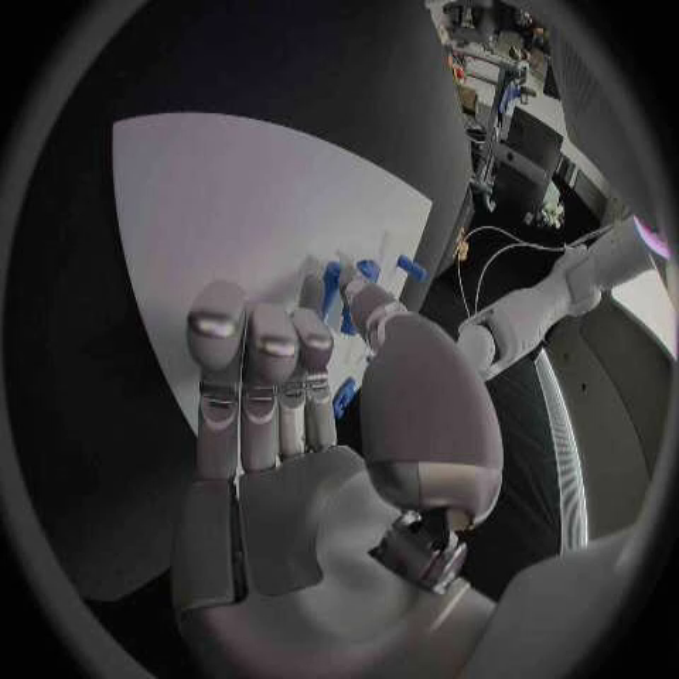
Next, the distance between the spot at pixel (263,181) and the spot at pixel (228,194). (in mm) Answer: It's about 20 mm.
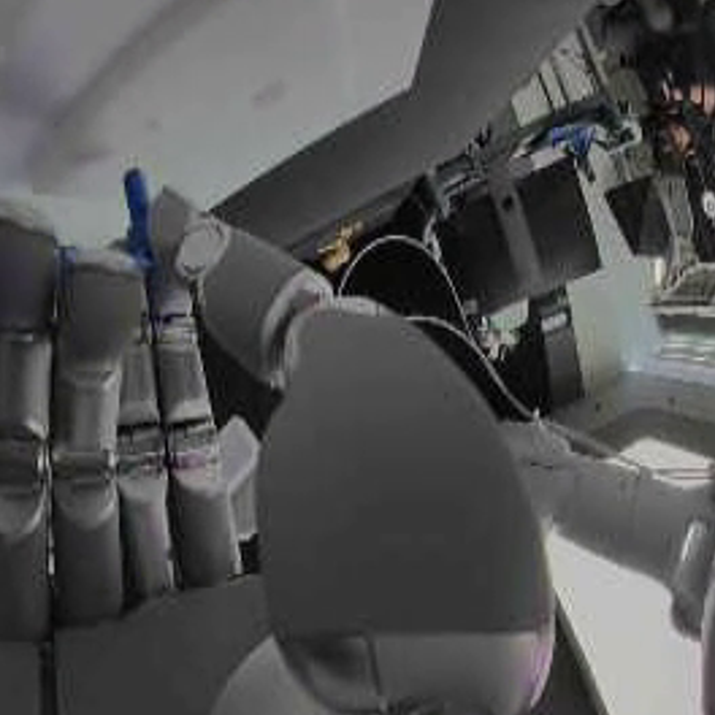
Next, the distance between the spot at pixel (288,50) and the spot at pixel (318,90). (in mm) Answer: It's about 46 mm.
